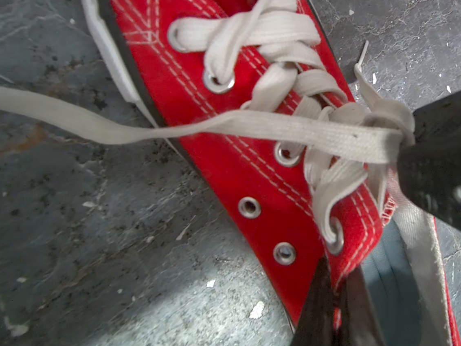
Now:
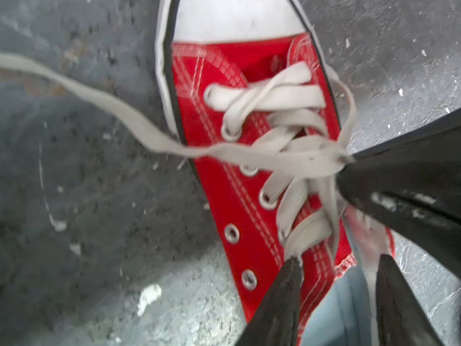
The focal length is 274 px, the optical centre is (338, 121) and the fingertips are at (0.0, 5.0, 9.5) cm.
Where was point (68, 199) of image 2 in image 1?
[32, 292]
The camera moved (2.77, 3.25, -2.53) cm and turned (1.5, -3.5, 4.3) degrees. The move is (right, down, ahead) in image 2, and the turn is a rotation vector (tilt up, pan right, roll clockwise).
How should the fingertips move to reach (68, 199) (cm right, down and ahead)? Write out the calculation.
Match in image 1: (32, 292)
Lens distortion: small
Corrected for the turn = (32, 292) rotated by (-1.5, 3.5, -4.3) degrees = (75, 312)
Disparity in y = 312 - 199 = 113 px
Pixels from centre = 312 - 121 = 191 px
Depth = (focal length * move down - pixels from centre * move ahead) / disparity = (274 * 3.25 - 191 * (-2.53)) / 113 = (890.5 - (-483.23)) / 113 = 1373.73 / 113 = 12.2 cm
Right of the camera ~ -12.1 cm
Down from the camera ~ 3.2 cm
From the fingertips = (right, down, depth) - fingertips = (-12.1, 3.2, 12.2) - (0.0, 5.0, 9.5) = (-12.1, -1.8, 2.7) cm
Between the fingers? no
